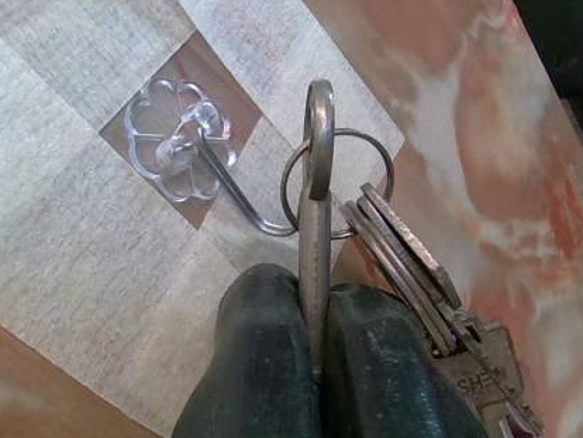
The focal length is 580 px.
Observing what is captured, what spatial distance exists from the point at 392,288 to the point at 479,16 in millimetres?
126

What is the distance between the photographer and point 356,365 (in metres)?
0.068

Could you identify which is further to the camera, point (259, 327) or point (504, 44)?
point (504, 44)

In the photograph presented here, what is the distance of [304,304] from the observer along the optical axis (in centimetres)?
9.4

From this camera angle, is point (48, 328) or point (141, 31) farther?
point (141, 31)

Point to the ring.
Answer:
[389,164]

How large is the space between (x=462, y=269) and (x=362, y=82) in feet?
0.205

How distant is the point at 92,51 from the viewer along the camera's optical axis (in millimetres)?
97

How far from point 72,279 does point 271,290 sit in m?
0.032

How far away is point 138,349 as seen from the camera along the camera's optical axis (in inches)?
3.60

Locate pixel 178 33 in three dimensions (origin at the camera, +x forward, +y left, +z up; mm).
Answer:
(110, 22, 35)

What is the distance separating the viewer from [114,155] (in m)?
0.096

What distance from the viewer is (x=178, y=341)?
0.097m

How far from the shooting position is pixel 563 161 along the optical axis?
0.238m

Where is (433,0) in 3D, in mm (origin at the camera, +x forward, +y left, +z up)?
(180, -42, 66)

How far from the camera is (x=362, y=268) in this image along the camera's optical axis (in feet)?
0.438

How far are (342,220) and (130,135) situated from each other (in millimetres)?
53

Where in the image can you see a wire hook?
[182,140]
